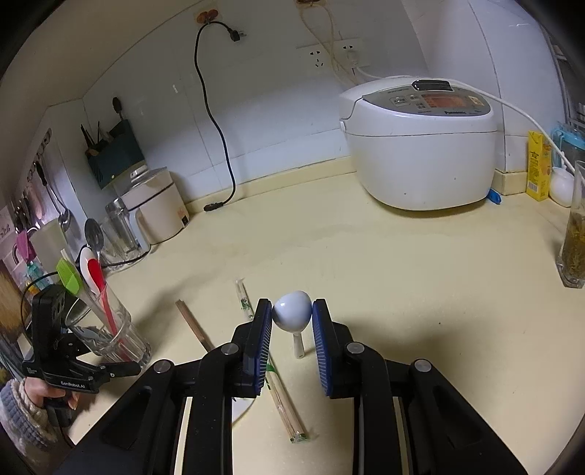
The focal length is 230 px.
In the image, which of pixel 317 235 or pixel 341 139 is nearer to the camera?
pixel 317 235

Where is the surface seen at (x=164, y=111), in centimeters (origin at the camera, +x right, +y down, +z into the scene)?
(-37.1, -41.2, 50.2)

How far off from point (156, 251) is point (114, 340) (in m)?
0.399

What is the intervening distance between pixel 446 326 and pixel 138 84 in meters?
0.896

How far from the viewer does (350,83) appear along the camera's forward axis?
0.438m

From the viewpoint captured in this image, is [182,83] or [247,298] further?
[182,83]

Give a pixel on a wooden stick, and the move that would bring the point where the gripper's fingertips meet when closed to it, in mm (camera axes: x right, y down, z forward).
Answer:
(193, 326), offset (-122, 60, 127)

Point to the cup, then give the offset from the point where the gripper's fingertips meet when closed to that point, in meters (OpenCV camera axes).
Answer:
[109,329], offset (-0.222, 0.062, 0.070)

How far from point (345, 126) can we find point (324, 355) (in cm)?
36.4

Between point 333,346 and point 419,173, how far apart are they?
0.257 m

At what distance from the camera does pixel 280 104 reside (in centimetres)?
49.0

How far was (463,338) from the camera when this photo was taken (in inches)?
5.47

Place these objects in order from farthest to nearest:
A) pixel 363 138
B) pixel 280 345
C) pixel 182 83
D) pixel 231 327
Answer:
pixel 182 83, pixel 363 138, pixel 231 327, pixel 280 345

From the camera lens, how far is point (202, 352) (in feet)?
0.727

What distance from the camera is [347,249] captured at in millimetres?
301

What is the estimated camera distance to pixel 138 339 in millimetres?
227

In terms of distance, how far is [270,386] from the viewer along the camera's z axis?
0.552ft

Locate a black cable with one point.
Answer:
(225, 147)

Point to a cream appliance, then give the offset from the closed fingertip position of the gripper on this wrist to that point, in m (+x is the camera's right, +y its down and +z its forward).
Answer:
(157, 208), offset (-0.355, -0.148, 0.398)

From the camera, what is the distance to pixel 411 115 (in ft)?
0.646

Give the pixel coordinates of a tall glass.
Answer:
(573, 249)

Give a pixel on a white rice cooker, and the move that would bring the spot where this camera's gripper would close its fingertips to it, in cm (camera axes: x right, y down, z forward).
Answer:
[419,146], offset (15.5, -16.0, 8.6)

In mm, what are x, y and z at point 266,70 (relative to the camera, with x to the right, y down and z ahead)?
(-56, -454, 435)
